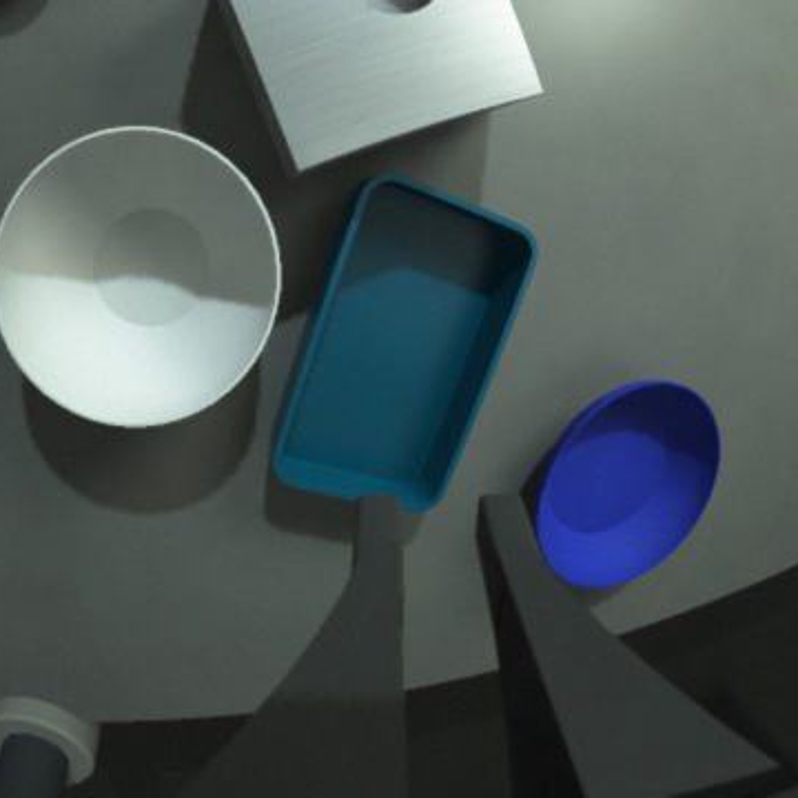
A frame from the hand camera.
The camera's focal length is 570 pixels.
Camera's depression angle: 66 deg
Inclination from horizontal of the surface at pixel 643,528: 44 deg
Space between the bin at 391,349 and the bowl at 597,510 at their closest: 2.1 inches
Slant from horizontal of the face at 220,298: 36 deg
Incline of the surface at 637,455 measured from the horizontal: 0 deg
